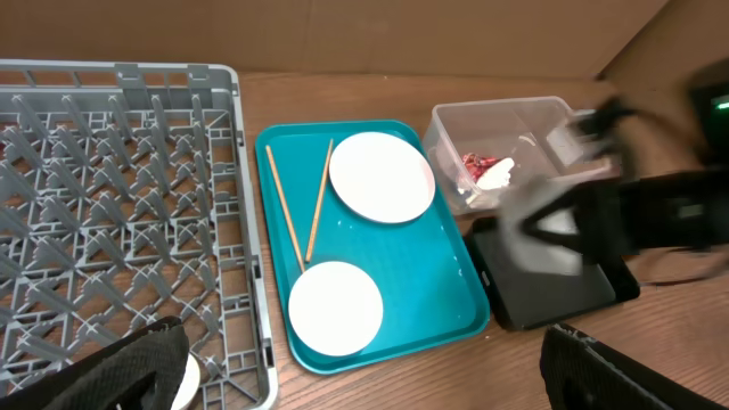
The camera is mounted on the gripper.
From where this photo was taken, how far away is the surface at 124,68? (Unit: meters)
0.517
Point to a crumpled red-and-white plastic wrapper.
481,166
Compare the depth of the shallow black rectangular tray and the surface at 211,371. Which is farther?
shallow black rectangular tray
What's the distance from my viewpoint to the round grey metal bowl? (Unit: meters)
Not in the image
